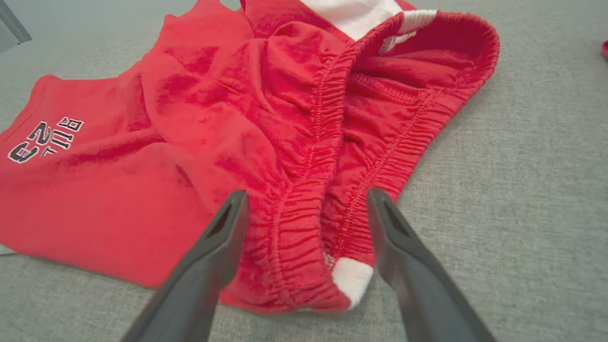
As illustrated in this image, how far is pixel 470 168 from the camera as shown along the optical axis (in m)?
0.140

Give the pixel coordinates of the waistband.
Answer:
(333, 140)

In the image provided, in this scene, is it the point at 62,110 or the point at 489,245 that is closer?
the point at 489,245

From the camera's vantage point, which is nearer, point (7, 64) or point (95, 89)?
point (95, 89)

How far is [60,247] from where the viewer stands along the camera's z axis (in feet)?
0.471

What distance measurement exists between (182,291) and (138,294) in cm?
8.0

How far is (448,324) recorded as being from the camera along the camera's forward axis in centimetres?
6.2

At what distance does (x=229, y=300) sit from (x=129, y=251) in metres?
0.058

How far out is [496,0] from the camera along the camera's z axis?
0.261m

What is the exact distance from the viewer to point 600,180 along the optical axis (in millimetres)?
127

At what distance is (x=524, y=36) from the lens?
0.210 meters

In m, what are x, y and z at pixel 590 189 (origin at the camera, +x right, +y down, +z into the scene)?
(0.123, 0.008, 0.125)

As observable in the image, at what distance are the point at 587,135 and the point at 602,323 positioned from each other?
92 mm

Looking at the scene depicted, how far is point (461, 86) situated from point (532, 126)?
1.62 inches

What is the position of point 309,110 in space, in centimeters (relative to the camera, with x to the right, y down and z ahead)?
(0.4, -3.3, 16.5)

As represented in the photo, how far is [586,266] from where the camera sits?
0.352 ft

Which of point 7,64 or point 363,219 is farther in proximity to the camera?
point 7,64

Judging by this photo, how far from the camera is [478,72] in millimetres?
171
